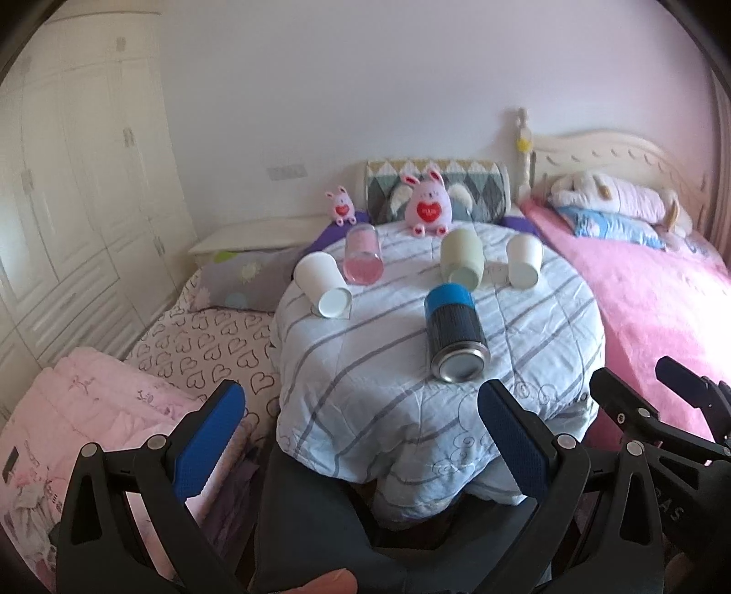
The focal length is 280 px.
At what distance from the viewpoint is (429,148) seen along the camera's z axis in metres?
1.26

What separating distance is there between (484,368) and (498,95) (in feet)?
4.62

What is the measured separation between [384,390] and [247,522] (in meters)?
0.68

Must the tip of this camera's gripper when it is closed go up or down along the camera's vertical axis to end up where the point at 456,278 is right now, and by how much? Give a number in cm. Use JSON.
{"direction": "up", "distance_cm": 6.7}

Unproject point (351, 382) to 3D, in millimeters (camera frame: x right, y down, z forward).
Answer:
(-9, 94, 317)

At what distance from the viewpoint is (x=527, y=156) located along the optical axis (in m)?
1.09

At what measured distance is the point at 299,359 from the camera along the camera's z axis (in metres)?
0.37

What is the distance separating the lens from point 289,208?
1.66 metres

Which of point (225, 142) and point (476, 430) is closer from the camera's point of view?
point (476, 430)

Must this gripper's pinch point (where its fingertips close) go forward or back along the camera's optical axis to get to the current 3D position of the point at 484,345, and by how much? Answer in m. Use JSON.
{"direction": "forward", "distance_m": 0.133}

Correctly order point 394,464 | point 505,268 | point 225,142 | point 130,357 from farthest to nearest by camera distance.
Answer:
point 225,142, point 130,357, point 505,268, point 394,464

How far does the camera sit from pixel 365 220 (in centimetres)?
122.6

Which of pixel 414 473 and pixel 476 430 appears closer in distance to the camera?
pixel 476 430

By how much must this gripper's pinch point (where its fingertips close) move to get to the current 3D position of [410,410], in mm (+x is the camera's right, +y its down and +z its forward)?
(55, 82, 151)

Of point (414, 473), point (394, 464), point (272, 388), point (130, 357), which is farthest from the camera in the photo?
point (130, 357)

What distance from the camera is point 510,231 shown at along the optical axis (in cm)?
60.7

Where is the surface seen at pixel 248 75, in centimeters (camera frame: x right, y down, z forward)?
(-66.3, -134.5, 118.0)

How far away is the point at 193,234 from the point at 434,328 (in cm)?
218.9

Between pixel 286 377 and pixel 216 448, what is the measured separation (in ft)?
1.10

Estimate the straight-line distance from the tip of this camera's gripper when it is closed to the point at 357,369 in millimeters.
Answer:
198

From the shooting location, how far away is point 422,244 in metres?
0.59

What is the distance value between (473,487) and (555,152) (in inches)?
58.84

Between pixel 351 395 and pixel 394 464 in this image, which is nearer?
pixel 351 395

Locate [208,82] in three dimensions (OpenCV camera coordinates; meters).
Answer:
(-0.987, -1.426, 1.217)

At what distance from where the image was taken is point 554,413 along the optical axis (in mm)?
266

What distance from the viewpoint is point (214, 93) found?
4.165ft

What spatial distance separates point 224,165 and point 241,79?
0.60 metres
